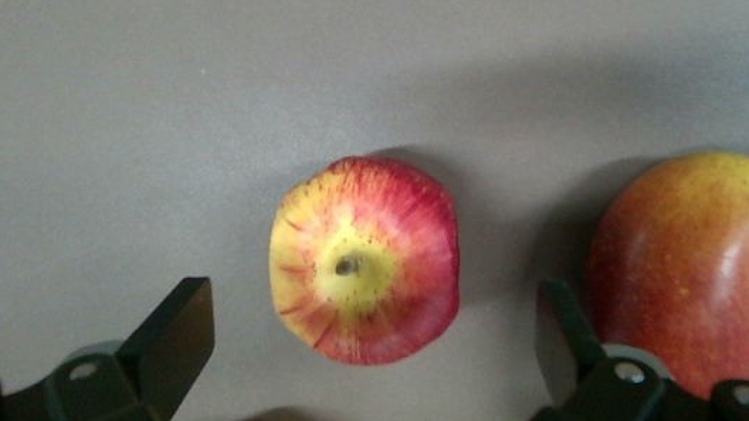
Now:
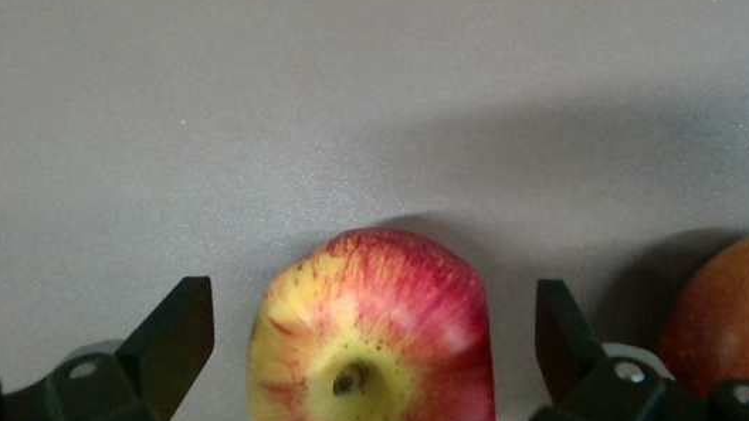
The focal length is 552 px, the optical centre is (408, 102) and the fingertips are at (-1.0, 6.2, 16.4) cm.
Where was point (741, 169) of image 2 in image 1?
[666, 109]
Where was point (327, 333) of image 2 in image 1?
[330, 230]
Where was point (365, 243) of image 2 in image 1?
[359, 164]
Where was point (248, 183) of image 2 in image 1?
[260, 122]
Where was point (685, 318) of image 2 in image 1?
[609, 223]
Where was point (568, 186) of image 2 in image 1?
[526, 123]
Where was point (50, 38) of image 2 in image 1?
out of view
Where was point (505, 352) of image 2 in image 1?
[471, 254]
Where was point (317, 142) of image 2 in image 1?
[317, 87]
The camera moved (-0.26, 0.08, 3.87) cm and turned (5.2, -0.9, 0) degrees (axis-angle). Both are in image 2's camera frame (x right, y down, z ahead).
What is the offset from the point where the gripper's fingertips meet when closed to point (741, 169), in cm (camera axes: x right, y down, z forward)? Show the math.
In image 1: (666, 109)
Lens distortion: small
With the camera's turn undone = (666, 109) rotated by (-5.2, 0.9, 0) degrees = (678, 160)
Parallax in x = 678 - 741 = -63 px
Pixels from centre = 678 - 408 = 270 px
Depth = (focal length * move right - pixels from centre * move ahead) / parallax = (552 * (-0.26) - 270 * 3.87) / (-63) = (-143.52 - 1044.9) / (-63) = -1188.42 / (-63) = 18.9 cm
Right of the camera = (x - centre x) * depth / focal length = (741 - 408) * 18.9 / 552 = 11.4 cm
Down from the camera = (y - centre y) * depth / focal length = (169 - 102) * 18.9 / 552 = 2.3 cm
Offset = (right, down, depth) - fingertips = (11.4, 2.3, 18.9) - (-1.0, 6.2, 16.4) = (12.4, -3.9, 2.5) cm
Between the fingers? no
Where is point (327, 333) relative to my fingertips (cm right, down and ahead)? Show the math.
In image 1: (330, 230)
Lens distortion: small
With the camera's turn undone = (330, 230) rotated by (-5.2, 0.9, 0) degrees = (337, 284)
Parallax in y = 284 - 333 = -49 px
Pixels from centre = 284 - 102 = 182 px
Depth = (focal length * move down - pixels from centre * move ahead) / parallax = (552 * 0.08 - 182 * 3.87) / (-49) = (44.16 - 704.34) / (-49) = -660.18 / (-49) = 13.5 cm
Right of the camera = (x - centre x) * depth / focal length = (327 - 408) * 13.5 / 552 = -2.0 cm
Down from the camera = (y - centre y) * depth / focal length = (333 - 102) * 13.5 / 552 = 5.6 cm
Offset = (right, down, depth) - fingertips = (-2.0, 5.6, 13.5) - (-1.0, 6.2, 16.4) = (-1.0, -0.6, -2.9) cm
Between the fingers? maybe
